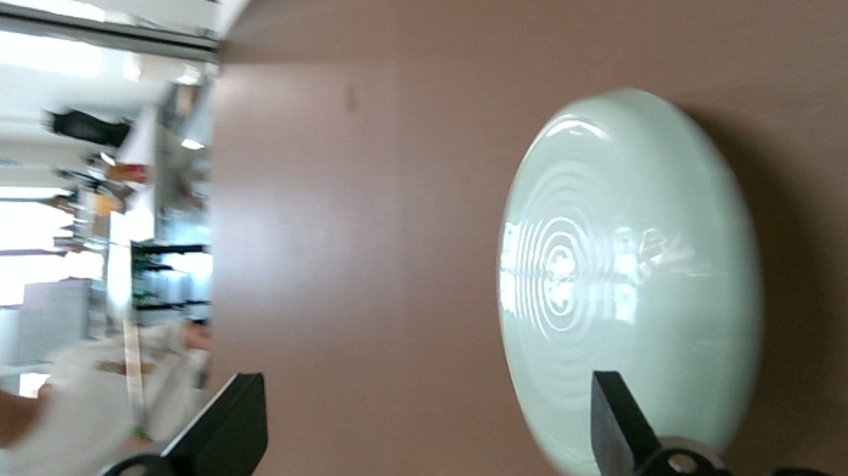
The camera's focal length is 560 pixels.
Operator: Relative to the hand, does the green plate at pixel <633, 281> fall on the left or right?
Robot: Right.
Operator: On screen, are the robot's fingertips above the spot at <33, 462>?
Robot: Yes.
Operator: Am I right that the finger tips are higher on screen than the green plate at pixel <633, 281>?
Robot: No.
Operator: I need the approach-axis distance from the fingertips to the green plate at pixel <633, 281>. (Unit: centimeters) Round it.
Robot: Approx. 7 cm.
